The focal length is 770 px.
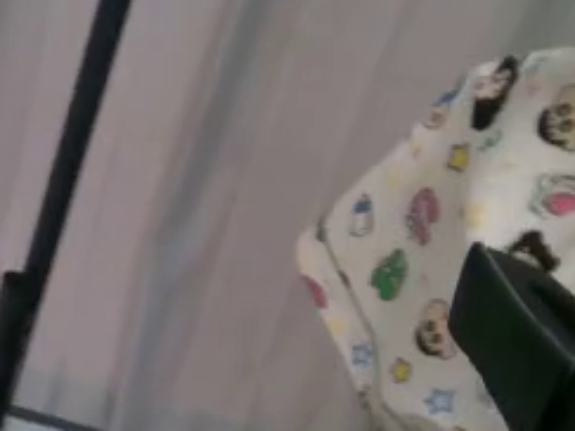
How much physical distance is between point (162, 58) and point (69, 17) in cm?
16.0

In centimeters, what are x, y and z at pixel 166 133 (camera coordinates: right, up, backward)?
(-20.5, 13.8, -130.5)

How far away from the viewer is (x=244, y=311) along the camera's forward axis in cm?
146.1

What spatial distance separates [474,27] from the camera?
4.293ft

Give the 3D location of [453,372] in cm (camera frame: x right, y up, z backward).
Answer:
(13.9, -13.9, -70.4)

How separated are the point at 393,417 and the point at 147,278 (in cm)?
72.9

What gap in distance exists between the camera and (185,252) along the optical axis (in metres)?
1.392

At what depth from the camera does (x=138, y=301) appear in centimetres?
140.2

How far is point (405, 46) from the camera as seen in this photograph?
4.362 ft

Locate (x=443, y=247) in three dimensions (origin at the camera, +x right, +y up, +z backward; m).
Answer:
(0.128, -0.030, -0.699)

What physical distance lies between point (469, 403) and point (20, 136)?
0.878 m

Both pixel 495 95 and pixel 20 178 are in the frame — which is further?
pixel 20 178

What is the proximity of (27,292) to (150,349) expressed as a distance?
3.080 feet

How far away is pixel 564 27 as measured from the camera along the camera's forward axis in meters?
1.310

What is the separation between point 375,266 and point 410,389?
11.9cm

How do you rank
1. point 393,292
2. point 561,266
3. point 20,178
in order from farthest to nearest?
point 20,178 > point 393,292 > point 561,266

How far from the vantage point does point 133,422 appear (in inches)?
57.64

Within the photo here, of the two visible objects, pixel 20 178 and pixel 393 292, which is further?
pixel 20 178

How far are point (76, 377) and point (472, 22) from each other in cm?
91.7

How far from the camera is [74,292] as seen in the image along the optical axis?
4.565ft

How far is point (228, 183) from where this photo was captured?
1.377 m

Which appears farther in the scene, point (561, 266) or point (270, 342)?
point (270, 342)

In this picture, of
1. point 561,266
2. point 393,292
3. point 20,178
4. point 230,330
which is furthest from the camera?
point 230,330
